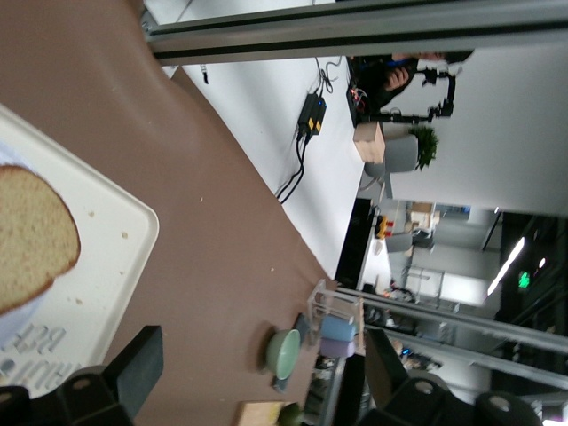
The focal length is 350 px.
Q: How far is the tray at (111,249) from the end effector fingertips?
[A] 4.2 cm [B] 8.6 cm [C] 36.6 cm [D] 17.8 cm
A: [C]
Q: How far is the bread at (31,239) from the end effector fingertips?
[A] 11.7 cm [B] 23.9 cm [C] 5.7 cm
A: [B]
